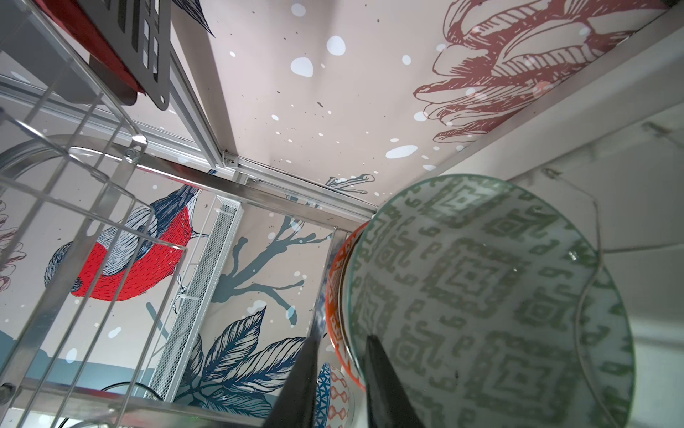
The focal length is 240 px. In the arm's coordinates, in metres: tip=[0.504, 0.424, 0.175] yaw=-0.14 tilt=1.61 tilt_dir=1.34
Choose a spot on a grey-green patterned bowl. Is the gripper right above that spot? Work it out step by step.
Grey-green patterned bowl: at (471, 268)
Spot straight below the gripper: (523, 407)
Gap right in the image ≈ 0.030 m, ignoring height (the point only appears left of the landing spot because of the viewpoint)
Gap up in the image ≈ 0.055 m
Image right, in the arm's axes = (cos(yaw), sin(yaw)) = (cos(-0.14), sin(-0.14)) = (0.990, -0.140)
Image up, in the arm's axes = (-sin(yaw), cos(yaw)) = (0.140, 0.990)
Move = gap right × image right + gap up × image up = 0.030 × (0.990, -0.140) + 0.055 × (0.140, 0.990) = (0.037, 0.050) m
New position = tip + move = (0.504, 0.424) + (0.037, 0.050) = (0.541, 0.474) m
Length of the move = √(0.037² + 0.050²) = 0.062 m
Lined up (within 0.02 m)? 0.062 ≥ 0.02, so no
